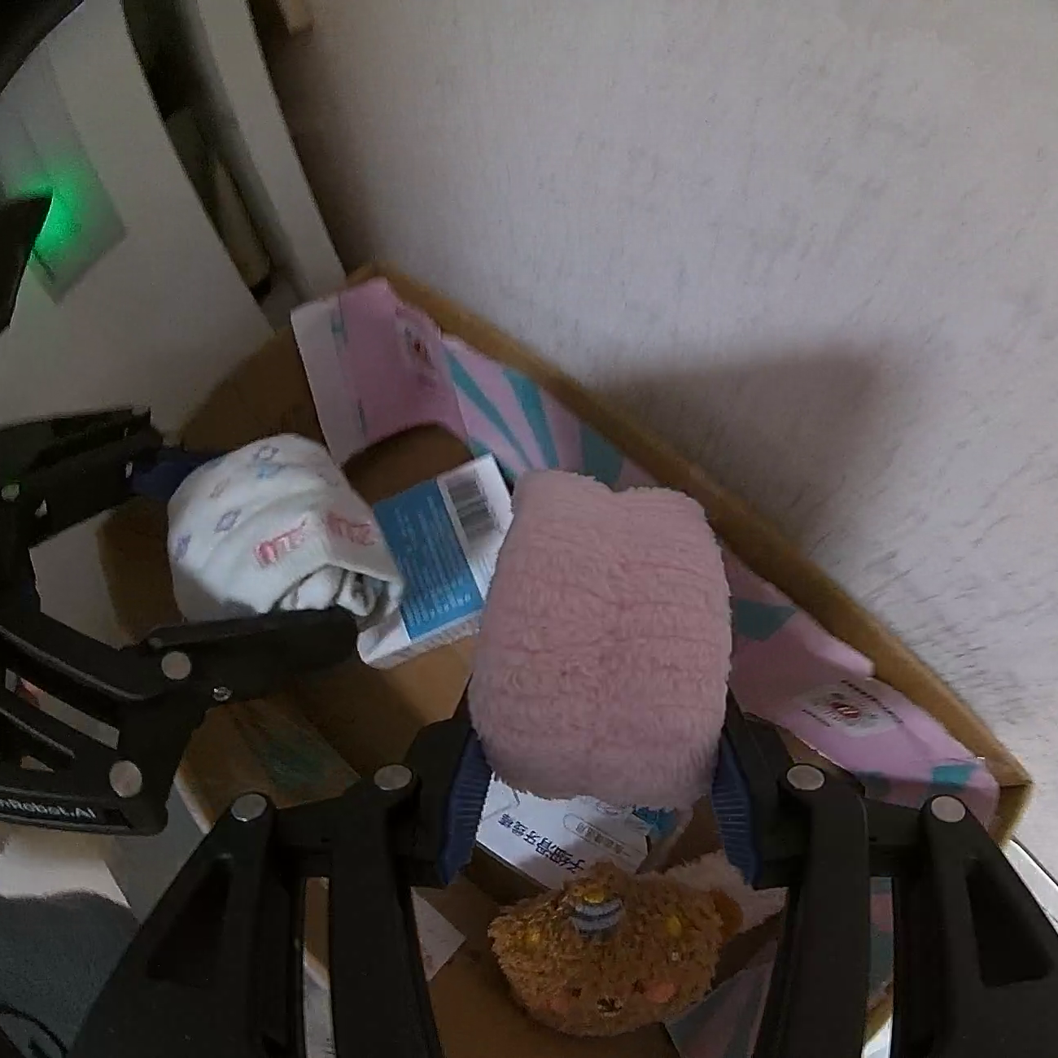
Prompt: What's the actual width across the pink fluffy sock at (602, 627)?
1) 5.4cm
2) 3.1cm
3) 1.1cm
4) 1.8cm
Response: 1)

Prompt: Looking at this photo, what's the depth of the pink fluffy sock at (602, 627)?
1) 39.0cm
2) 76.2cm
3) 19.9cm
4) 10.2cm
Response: 4)

